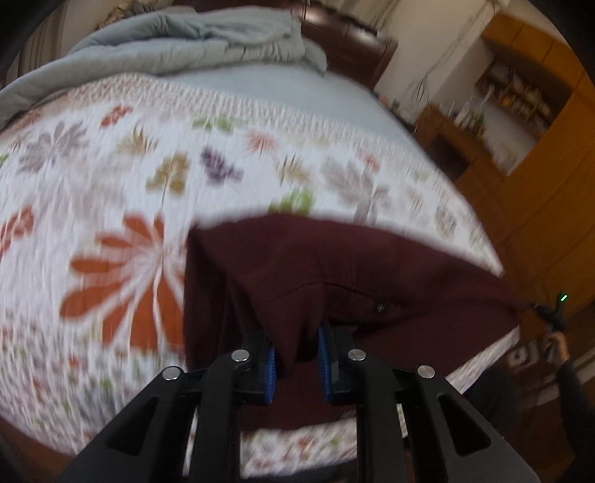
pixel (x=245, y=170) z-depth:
34 cm.
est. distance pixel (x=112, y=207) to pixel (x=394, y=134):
111 cm.
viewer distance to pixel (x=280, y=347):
9 cm.
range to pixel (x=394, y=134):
91 cm.
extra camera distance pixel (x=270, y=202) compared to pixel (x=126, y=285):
15 cm.
